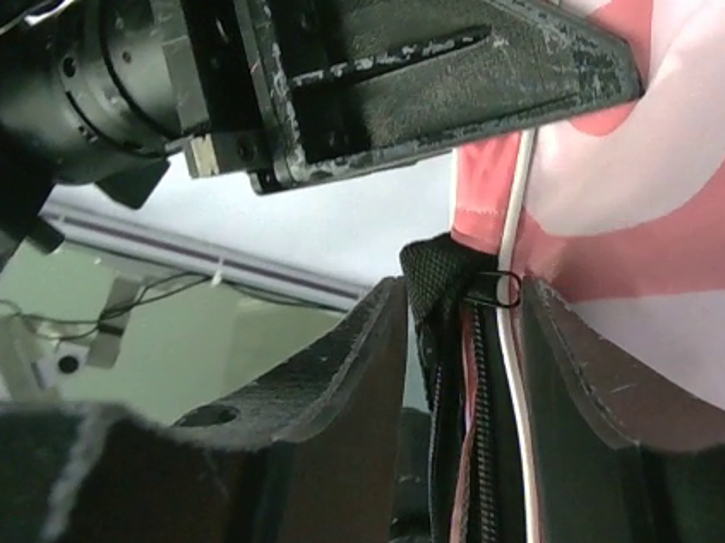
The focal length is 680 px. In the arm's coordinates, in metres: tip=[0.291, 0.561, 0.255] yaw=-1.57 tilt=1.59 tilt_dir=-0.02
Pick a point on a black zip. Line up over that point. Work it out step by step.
Black zip: pixel (489, 483)
Spot straight below the gripper: (510, 297)
Offset right in the picture ≈ -0.026 m
Offset up in the picture ≈ -0.033 m
Picture right, in the arm's axes = (cos(yaw), sin(yaw)) = (cos(-1.57), sin(-1.57)) = (0.001, -1.000)
Picture up, in the arm's axes = (-sin(yaw), cos(yaw)) = (1.000, 0.001)
Move = offset right · picture right + offset up · picture up = -0.026 · (0.001, -1.000) + (-0.033) · (1.000, 0.001) = (-0.033, 0.026) m
Target = tip + move = (0.291, 0.561) + (-0.033, 0.026) = (0.258, 0.587) m
Length of the move = √((-0.033)² + 0.026²) = 0.042 m
Lined up already (within 0.02 m)? 0.042 ≥ 0.02, so no
